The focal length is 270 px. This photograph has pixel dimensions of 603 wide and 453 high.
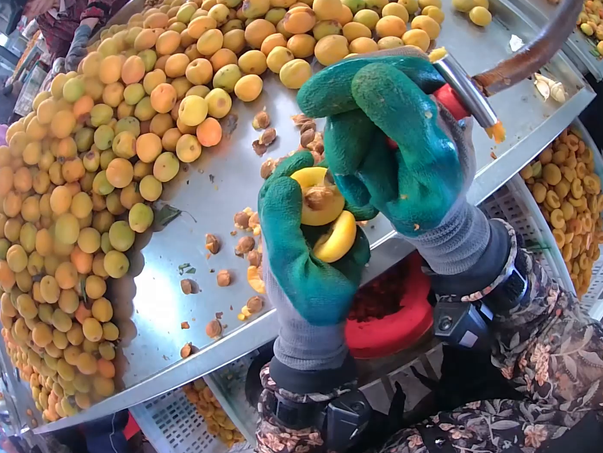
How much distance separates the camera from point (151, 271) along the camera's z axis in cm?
35.9

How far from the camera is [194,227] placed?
349mm

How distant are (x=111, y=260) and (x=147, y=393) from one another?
8.16 inches

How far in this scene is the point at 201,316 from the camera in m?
0.33

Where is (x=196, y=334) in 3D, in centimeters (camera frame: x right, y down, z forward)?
(-14.8, 14.7, 32.6)

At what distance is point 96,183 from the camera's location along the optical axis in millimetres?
325

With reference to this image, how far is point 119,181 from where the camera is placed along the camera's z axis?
1.089 ft

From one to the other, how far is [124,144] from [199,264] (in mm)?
217

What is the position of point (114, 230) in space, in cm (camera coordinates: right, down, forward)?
(-29.2, 0.4, 34.0)

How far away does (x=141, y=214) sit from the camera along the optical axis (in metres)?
0.34

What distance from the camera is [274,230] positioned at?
0.18 meters

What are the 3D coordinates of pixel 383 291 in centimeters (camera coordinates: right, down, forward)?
(18.8, 15.0, 58.6)

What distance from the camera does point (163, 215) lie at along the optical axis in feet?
1.20

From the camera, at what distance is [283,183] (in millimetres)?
189
